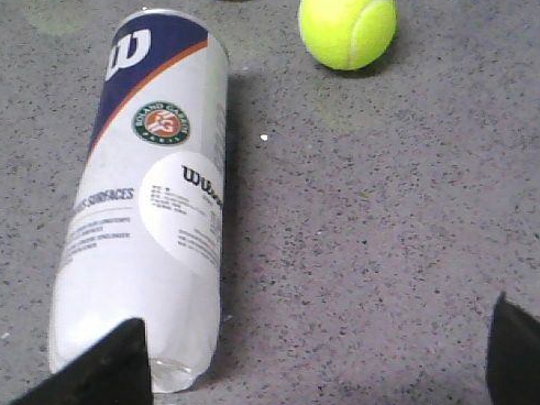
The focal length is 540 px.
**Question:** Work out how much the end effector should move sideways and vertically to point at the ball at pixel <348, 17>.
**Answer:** Right 0.020 m, up 0.060 m

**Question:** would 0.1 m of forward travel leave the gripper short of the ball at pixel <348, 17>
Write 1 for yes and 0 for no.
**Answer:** 1

